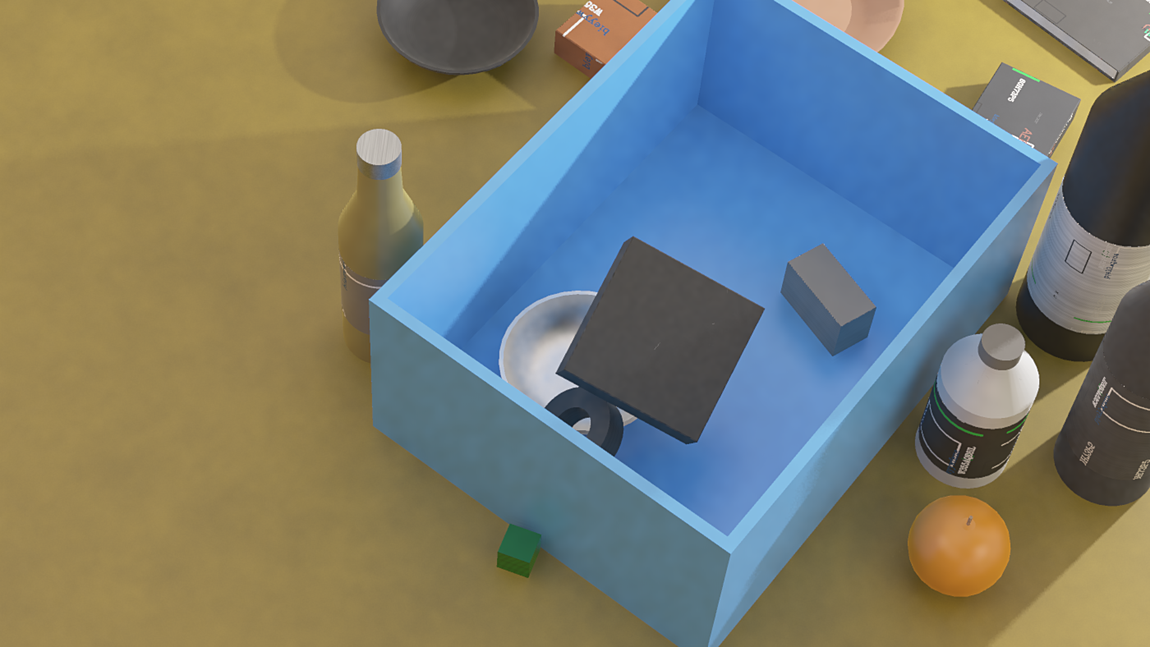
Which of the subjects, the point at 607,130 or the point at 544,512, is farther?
the point at 607,130

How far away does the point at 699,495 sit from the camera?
67.32 inches

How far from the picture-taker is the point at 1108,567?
1700 mm

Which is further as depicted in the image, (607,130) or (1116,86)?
(607,130)

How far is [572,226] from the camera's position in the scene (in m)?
1.816

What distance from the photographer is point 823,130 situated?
1816mm

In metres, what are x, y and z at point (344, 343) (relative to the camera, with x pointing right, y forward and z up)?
(-0.172, 1.765, -0.015)

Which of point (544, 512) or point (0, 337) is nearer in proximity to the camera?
point (544, 512)

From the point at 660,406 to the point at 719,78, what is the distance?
0.341 m

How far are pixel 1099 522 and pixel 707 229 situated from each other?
0.372m

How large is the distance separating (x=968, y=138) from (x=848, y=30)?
0.268m

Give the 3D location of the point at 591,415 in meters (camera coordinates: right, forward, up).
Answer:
(0.011, 1.664, -0.064)

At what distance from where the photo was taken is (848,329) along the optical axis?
1756 millimetres

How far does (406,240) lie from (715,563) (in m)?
0.319

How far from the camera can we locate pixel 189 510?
168.4cm

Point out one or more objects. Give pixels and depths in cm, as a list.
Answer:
- block (518, 550): 165.5 cm

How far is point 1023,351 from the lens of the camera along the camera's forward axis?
1.621 meters

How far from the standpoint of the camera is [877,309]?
1.805 metres
